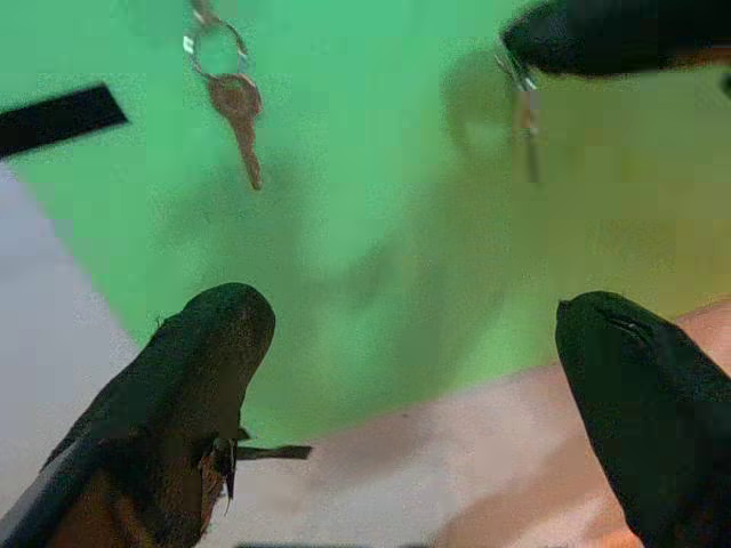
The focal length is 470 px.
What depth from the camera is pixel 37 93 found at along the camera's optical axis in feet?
0.57

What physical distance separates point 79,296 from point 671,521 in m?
0.25

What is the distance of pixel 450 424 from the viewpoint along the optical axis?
0.38 m

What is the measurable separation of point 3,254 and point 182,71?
0.12 m

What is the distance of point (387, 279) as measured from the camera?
0.27 meters

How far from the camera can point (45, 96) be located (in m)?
0.18

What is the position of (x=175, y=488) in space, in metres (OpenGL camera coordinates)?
(-0.026, -0.029, -0.063)

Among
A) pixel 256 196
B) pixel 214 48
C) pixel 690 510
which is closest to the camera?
pixel 690 510

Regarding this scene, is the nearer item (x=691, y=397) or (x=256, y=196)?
(x=691, y=397)

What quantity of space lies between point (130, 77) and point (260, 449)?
259mm

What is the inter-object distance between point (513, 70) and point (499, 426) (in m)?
0.30

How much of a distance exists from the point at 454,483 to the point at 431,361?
0.19 metres

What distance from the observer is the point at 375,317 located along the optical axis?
0.946 ft

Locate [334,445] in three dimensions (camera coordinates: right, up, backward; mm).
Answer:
(-27, -133, -358)

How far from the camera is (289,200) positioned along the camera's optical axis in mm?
227

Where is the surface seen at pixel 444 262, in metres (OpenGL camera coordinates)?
(0.045, 0.007, -0.276)

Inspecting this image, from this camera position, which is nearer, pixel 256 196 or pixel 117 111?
pixel 117 111

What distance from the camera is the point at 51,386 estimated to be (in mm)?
259

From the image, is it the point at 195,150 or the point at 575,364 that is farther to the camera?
the point at 195,150

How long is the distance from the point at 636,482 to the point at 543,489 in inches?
19.56

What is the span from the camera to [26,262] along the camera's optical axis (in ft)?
0.70

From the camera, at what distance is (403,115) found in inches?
8.55

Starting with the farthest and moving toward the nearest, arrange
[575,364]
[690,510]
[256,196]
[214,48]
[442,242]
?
1. [442,242]
2. [256,196]
3. [214,48]
4. [575,364]
5. [690,510]
